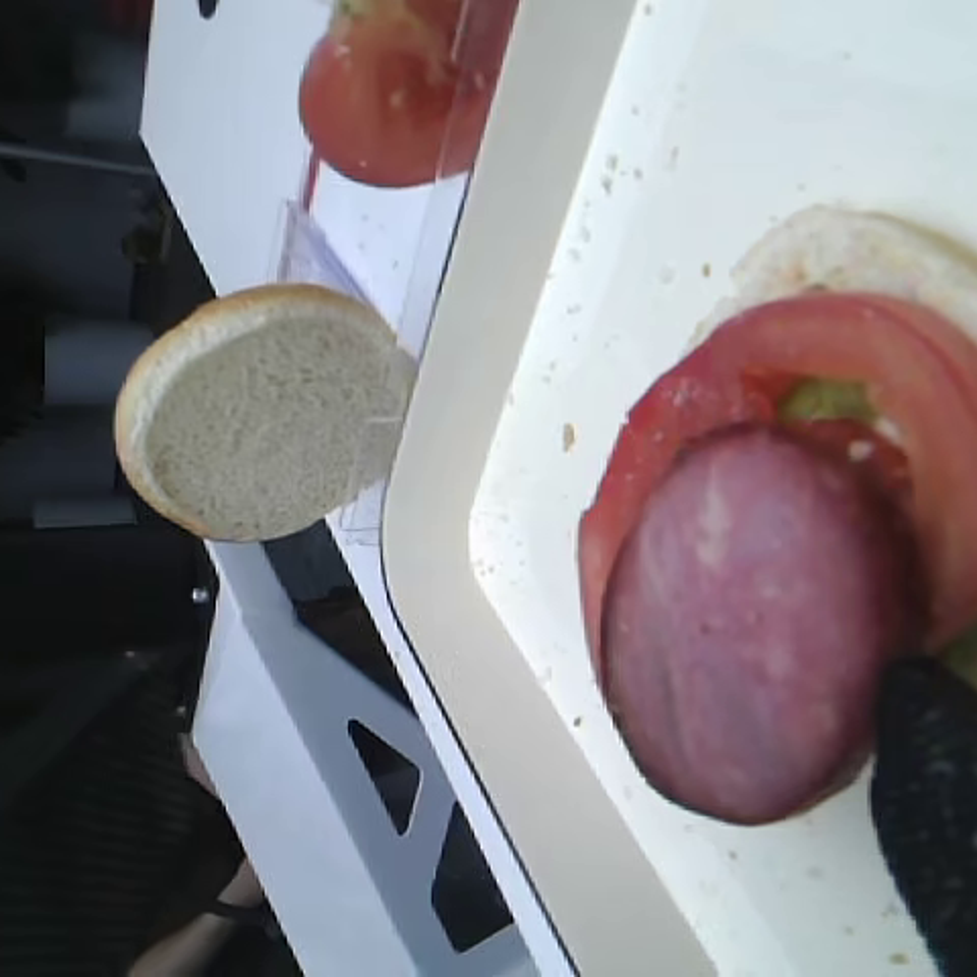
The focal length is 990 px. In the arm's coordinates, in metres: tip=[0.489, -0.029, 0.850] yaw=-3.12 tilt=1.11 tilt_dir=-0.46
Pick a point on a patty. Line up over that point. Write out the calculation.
Patty: pixel (750, 623)
Going straight down, the gripper lands at: (725, 708)
Offset right in the picture ≈ 0.005 m
Offset up in the picture ≈ 0.012 m
Picture right, in the arm's axes = (cos(yaw), sin(yaw)) = (cos(-3.12), sin(-3.12)) = (-1.000, -0.022)
Picture up, in the arm's axes = (-sin(yaw), cos(yaw)) = (0.022, -1.000)
Move = offset right × picture right + offset up × picture up = 0.005 × (-1.000, -0.022) + 0.012 × (0.022, -1.000) = (-0.005, -0.012) m
Goal = tip + move = (0.489, -0.029) + (-0.005, -0.012) = (0.484, -0.041) m
Distance to move = √((-0.005)² + (-0.012)²) = 0.013 m
Already lined up (within 0.02 m)? 0.013 < 0.02, so yes
